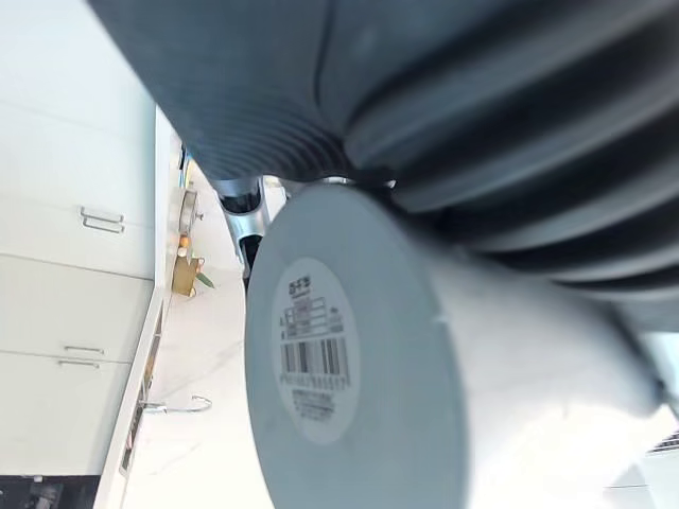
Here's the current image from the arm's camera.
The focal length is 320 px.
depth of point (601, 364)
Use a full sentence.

The estimated depth of point (601, 364) from the camera is 6.2 cm.

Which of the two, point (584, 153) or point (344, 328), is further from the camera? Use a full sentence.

Comparing how far point (584, 153) and point (344, 328) are from the camera, the farther is point (344, 328).

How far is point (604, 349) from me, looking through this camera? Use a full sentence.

Point (604, 349) lies at roughly 6.2 cm from the camera.

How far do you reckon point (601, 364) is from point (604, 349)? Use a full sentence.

A string stretched from point (601, 364) to point (604, 349) would measure 0.3 cm.

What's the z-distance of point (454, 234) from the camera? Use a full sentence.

Seen from the camera, point (454, 234) lies at a depth of 6.0 cm.

